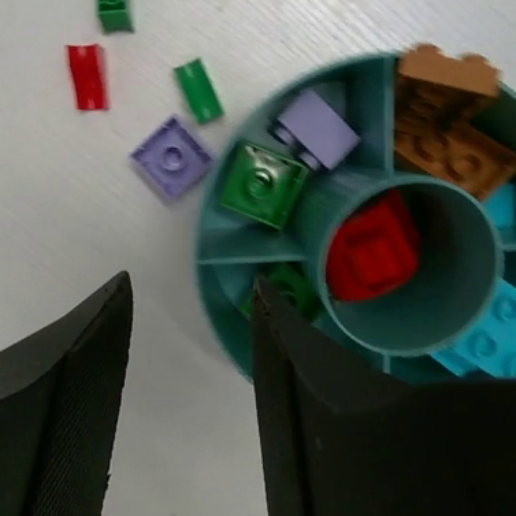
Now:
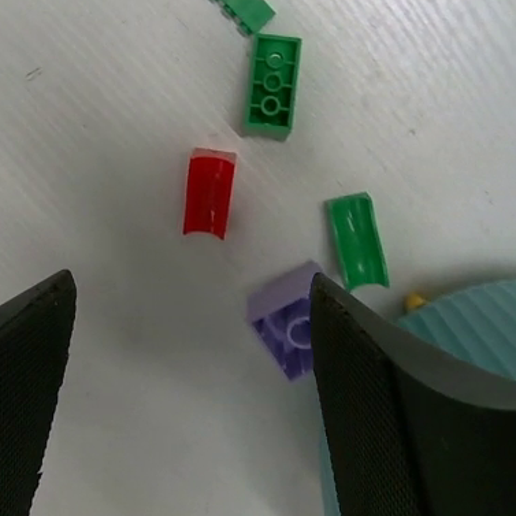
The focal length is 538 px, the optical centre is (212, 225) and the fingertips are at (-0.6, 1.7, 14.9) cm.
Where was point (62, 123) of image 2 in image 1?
out of view
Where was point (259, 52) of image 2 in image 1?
out of view
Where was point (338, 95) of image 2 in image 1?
out of view
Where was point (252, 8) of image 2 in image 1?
out of view
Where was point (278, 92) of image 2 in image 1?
out of view
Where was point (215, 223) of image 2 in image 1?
[99, 96]
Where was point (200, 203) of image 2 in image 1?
[84, 84]
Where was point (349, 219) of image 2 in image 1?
[192, 79]
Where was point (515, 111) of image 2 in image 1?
out of view
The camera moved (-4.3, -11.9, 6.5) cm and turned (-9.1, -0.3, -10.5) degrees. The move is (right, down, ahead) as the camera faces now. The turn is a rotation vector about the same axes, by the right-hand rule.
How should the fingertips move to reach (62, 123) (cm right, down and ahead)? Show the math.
In image 1: out of view, so can't triangulate
Depth: about 19.9 cm
Right of the camera = (x - centre x) * depth / focal length = (62 - 212) * 19.9 / 538 = -5.5 cm
Down from the camera = (y - centre y) * depth / focal length = (123 - 225) * 19.9 / 538 = -3.8 cm
From the fingertips = (right, down, depth) - fingertips = (-5.5, -3.8, 19.9) - (-0.6, 1.7, 14.9) = (-4.9, -5.5, 5.0) cm
Would the fingertips close on that exact spot? no
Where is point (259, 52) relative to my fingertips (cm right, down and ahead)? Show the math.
In image 1: out of view, so can't triangulate
Depth: about 18.0 cm
Right of the camera = (x - centre x) * depth / focal length = (259 - 212) * 18.0 / 538 = 1.6 cm
Down from the camera = (y - centre y) * depth / focal length = (52 - 225) * 18.0 / 538 = -5.8 cm
From the fingertips = (right, down, depth) - fingertips = (1.6, -5.8, 18.0) - (-0.6, 1.7, 14.9) = (2.2, -7.5, 3.1) cm
Would the fingertips close on that exact spot? no
